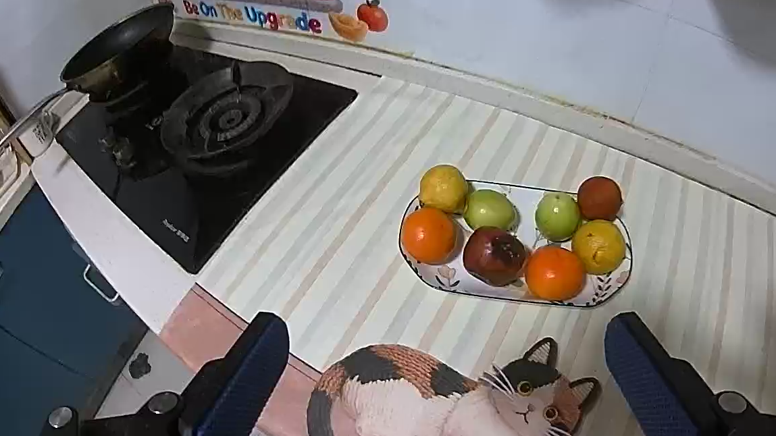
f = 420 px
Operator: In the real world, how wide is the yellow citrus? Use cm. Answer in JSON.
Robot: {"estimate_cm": 5.5}
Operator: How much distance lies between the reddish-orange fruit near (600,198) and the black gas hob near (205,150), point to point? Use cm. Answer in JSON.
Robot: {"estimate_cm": 56.6}
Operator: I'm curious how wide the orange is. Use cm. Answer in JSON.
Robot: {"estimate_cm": 6.0}
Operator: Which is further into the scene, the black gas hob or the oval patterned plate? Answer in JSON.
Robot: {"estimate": "black gas hob"}
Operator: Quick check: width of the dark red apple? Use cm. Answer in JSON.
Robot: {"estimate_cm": 6.4}
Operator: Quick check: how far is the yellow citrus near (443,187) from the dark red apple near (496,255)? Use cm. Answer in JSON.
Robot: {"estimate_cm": 10.2}
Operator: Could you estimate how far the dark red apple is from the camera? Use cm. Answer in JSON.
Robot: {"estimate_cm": 41.6}
